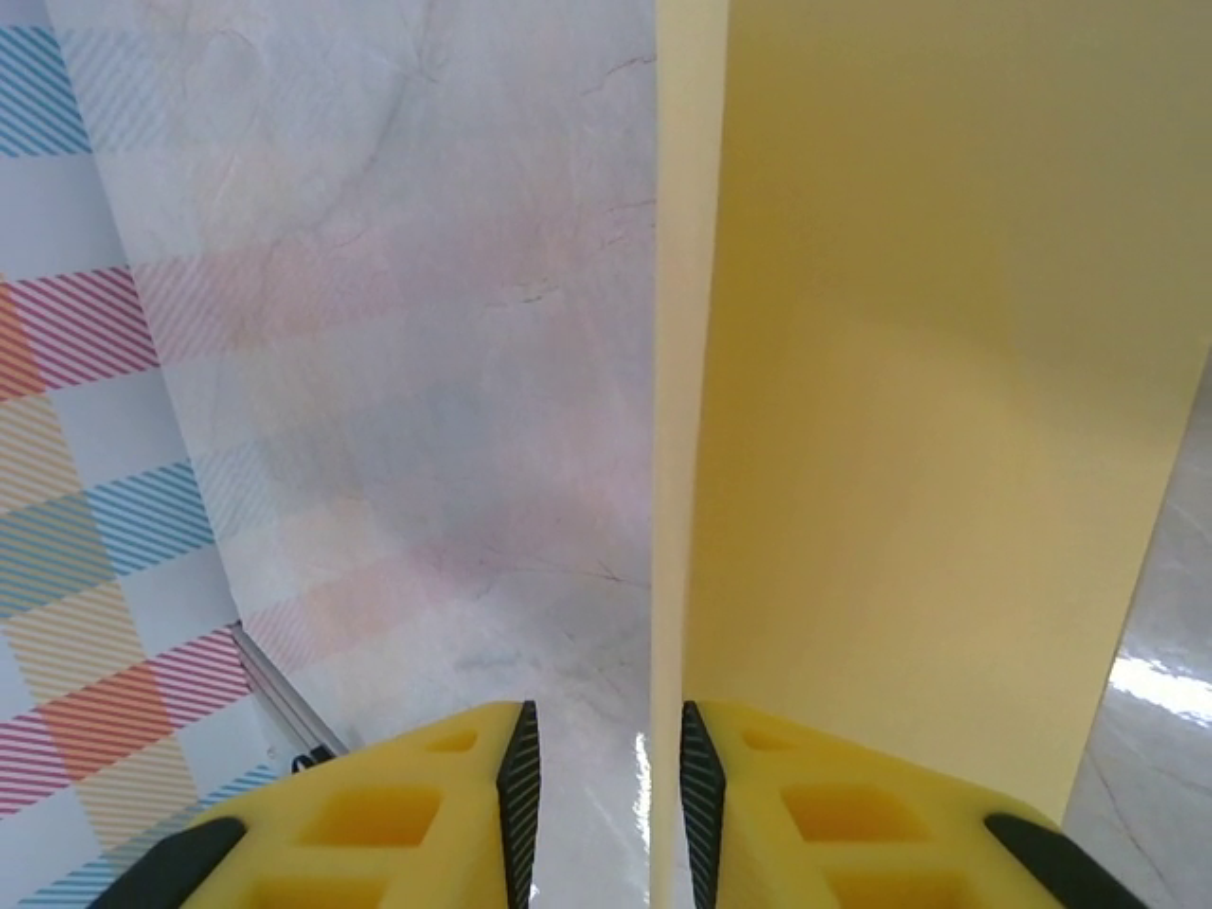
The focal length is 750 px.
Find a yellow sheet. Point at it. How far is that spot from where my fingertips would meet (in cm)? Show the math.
Where the fingertips would meet: at (608, 737), depth ≈ 9.3 cm
Yellow sheet: at (961, 264), depth ≈ 11.4 cm
Forward = object depth - fingertip depth = 11.4 - 9.3 = 2.1 cm
Right of the fingertips ≈ 5.5 cm
Down from the fingertips ≈ -6.5 cm
Straight-line distance = √(forward² + right² + down²) = √(2.1² + 5.5² + (-6.5)²) = 8.8 cm
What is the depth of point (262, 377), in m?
0.40
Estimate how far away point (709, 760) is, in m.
0.07
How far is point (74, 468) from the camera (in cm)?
61.8
